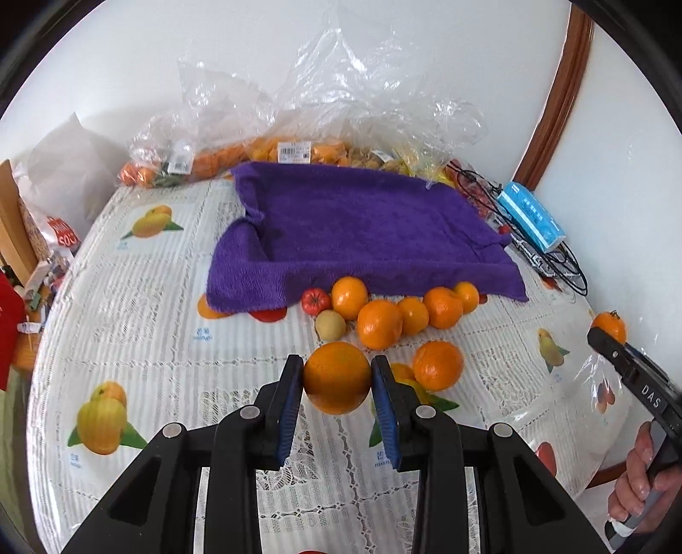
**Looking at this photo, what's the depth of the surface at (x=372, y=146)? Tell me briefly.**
Close to 42 centimeters.

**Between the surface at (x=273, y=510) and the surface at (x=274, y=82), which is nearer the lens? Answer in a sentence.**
The surface at (x=273, y=510) is nearer.

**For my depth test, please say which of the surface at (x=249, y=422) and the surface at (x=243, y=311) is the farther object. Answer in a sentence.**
The surface at (x=243, y=311) is further away.

